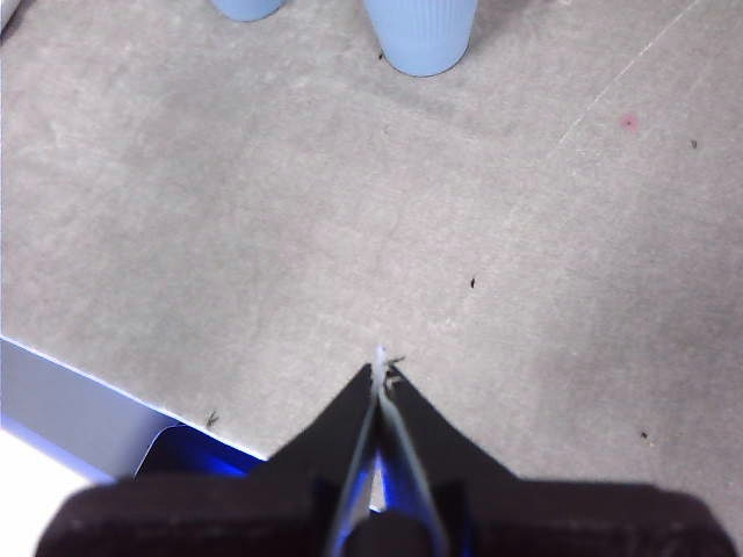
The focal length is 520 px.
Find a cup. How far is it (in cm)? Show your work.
Pixel: (422, 34)
Endpoints: (379, 38), (468, 38)
Apparent size = 468 − 379 = 89 px
Actual size ≈ 5.2 cm
Distance from the camera = focal length × actual size / apparent size = 520 × 5.2 / 89 = 30.4 cm
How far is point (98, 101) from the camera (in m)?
0.366
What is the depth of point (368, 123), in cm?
33.2
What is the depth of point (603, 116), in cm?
31.1
